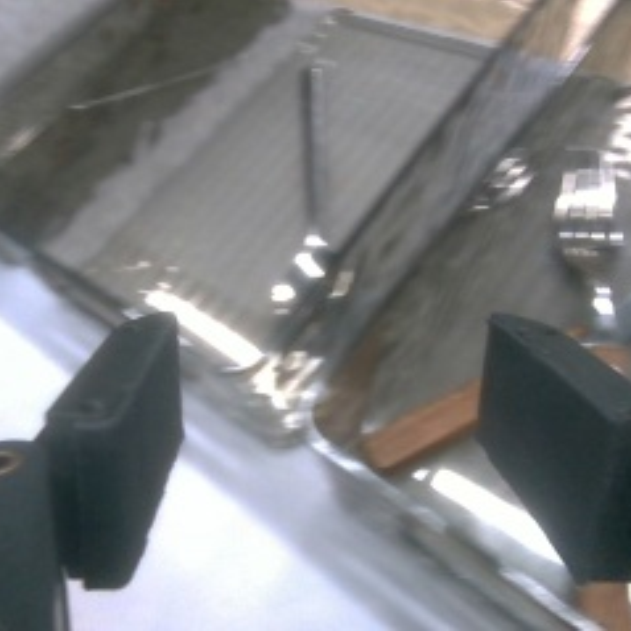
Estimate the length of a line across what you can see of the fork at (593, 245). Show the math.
Real size ≈ 2.6 cm
Opposite edges: (559, 250), (622, 241)
Size in the image = √((622 - 559)² + (250 - 241)²) = 64 px
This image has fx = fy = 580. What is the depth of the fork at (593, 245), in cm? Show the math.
Depth = focal length × real size / size in the image = 580 × 2.6 / 64 = 23.6 cm
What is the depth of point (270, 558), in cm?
20.9
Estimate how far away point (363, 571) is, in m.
0.201
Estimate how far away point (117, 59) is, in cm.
38.5
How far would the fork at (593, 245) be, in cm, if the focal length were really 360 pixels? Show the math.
Depth = focal length × real size / size in the image = 360 × 2.6 / 64 = 14.6 cm
